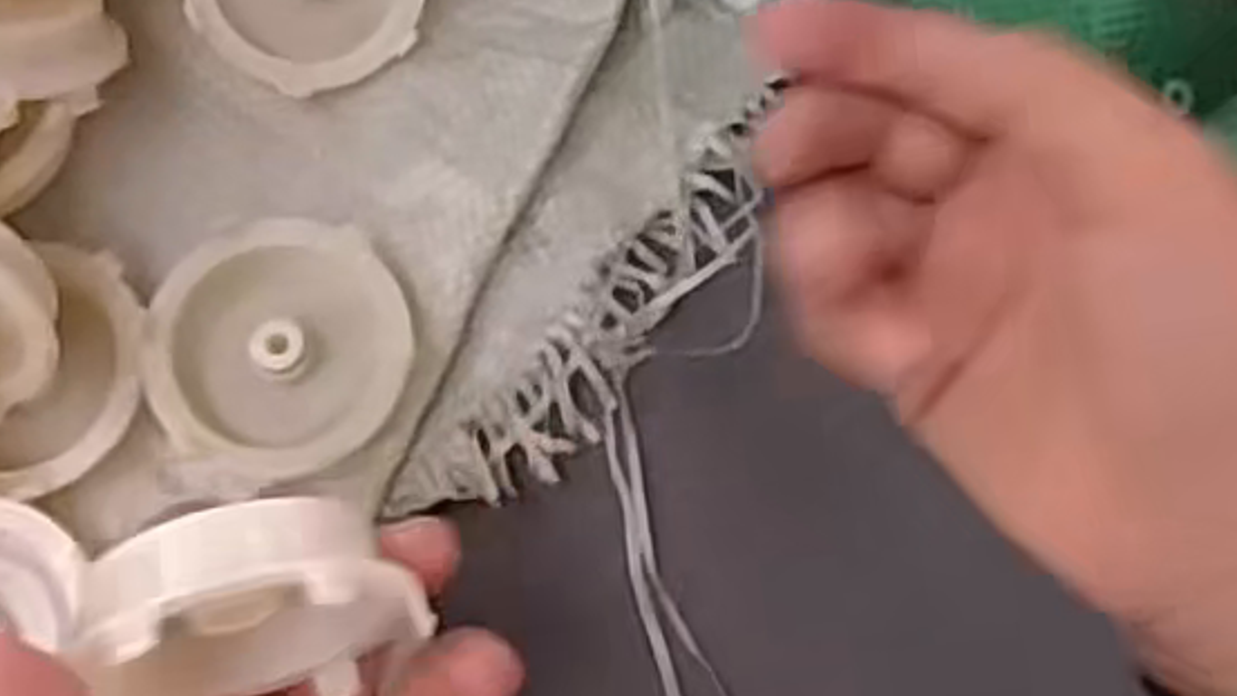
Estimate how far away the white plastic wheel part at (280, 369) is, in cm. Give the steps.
Edges: (144, 353), (416, 353)
Physical size: about 6.1 cm
Apparent size = 416 - 144 = 272 px
Focal length: about 1460 px
Distance = focal length * physical size / apparent size = 1460 * 6.1 / 272 = 32.7 cm
